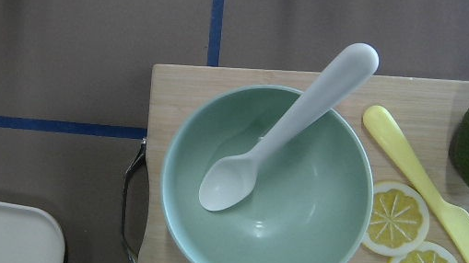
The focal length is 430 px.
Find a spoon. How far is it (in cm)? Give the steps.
Location: (230, 178)
Edge pixels: (203, 206), (368, 46)
Size in pixels = √((368 − 203)² + (206 − 46)²) = 230 px
True size ≈ 16.0 cm
Distance from the camera = focal length × true size / size in pixels = 430 × 16.0 / 230 = 29.9 cm
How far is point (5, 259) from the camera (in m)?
0.374
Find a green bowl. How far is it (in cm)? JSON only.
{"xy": [287, 236], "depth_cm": 31.1}
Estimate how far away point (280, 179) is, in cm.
32.4
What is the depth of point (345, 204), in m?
0.286
